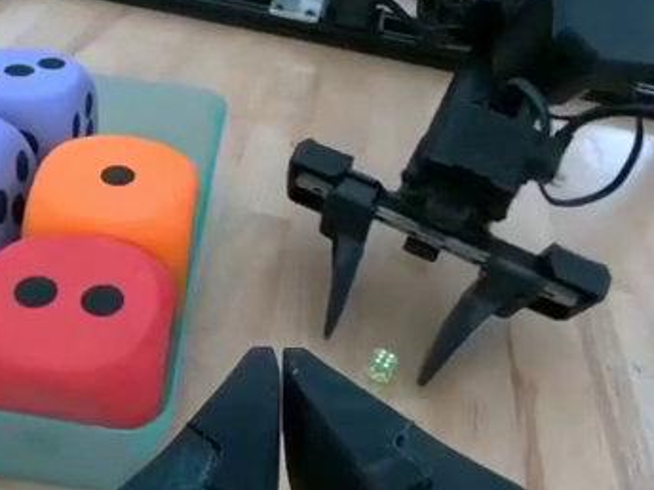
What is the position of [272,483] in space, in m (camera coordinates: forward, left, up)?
(0.067, 0.006, -0.026)

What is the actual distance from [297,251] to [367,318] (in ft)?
0.212

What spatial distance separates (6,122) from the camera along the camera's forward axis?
0.967ft

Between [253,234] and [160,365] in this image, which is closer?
[160,365]

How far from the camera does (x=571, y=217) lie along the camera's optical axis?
49.6cm

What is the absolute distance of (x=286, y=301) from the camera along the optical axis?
14.35 inches

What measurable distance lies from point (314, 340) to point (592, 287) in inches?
5.64

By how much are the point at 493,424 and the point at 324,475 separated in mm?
276

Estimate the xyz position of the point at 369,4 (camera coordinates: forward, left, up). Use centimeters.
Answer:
(63.0, -4.0, 23.8)

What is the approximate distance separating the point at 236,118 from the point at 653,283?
1.058 ft

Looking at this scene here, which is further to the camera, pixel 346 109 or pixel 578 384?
pixel 346 109

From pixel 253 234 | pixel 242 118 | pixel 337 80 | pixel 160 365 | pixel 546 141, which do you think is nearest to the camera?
pixel 160 365

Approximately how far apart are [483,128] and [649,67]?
2.74 inches

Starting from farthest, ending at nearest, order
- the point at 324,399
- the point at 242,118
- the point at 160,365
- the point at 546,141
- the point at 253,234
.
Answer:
the point at 242,118 > the point at 253,234 > the point at 546,141 > the point at 160,365 > the point at 324,399

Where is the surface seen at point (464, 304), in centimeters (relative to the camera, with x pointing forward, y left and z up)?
(33.9, -7.0, -3.2)

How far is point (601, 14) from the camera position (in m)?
0.295

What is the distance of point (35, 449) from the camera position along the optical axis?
0.222 m

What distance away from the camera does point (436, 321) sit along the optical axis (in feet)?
1.253

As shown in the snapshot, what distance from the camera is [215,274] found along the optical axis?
14.44 inches

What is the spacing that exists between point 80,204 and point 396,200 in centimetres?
17.2

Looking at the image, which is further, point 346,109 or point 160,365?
point 346,109

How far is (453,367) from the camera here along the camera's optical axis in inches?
14.09

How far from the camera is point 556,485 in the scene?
0.317 m
